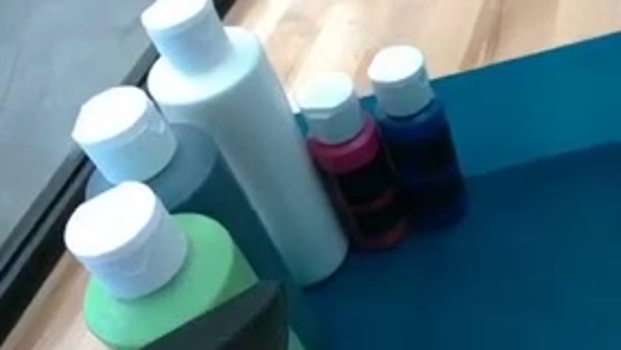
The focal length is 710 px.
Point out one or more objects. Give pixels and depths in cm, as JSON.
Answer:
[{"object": "green bottle", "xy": [165, 305], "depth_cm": 21.5}, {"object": "tray", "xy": [593, 263], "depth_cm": 33.1}]

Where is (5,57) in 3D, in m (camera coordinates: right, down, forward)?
(-1.033, -0.402, 2.633)

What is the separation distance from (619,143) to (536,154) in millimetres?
46

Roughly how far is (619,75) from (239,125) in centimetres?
19.6

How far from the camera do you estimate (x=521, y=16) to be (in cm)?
48.2

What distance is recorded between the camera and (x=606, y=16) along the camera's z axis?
0.45m

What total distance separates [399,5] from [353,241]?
22.7 centimetres

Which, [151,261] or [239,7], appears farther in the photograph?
[239,7]

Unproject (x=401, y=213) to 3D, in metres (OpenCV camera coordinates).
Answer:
(0.048, 0.020, 0.367)

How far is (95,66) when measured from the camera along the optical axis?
241.7 cm

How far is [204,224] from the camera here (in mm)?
235

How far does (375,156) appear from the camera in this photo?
13.30 inches

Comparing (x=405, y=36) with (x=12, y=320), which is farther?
(x=405, y=36)

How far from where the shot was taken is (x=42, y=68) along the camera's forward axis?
250.2 cm

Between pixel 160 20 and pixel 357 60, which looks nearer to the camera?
pixel 160 20

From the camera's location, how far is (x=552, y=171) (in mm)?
378

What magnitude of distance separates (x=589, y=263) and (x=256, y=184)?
0.17 m

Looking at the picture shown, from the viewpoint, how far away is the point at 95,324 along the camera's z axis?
0.22 metres
